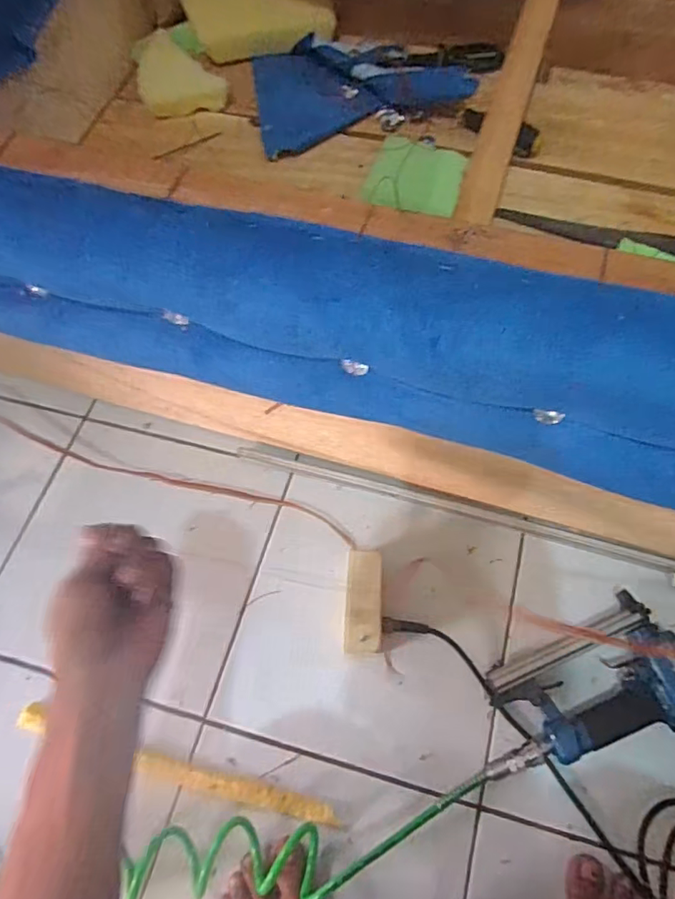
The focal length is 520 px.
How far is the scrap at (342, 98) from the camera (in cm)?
63.8
